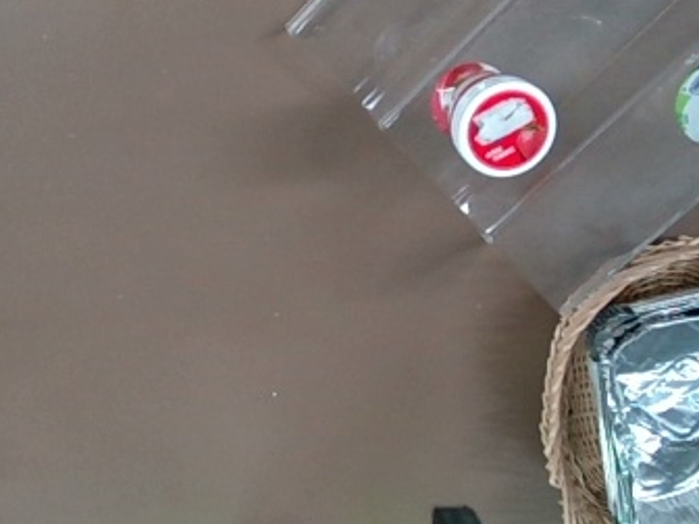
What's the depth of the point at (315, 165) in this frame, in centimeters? 61.8 centimetres.
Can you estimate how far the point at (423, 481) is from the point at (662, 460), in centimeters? 19.7 centimetres.
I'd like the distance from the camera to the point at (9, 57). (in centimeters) 56.0 centimetres.
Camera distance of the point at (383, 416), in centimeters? 71.1 centimetres.
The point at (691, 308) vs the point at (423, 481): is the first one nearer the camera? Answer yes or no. Yes.
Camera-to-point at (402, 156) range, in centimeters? 62.5 centimetres.
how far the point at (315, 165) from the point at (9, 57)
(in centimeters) 23.4 centimetres.
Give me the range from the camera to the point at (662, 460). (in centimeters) 64.6 centimetres.
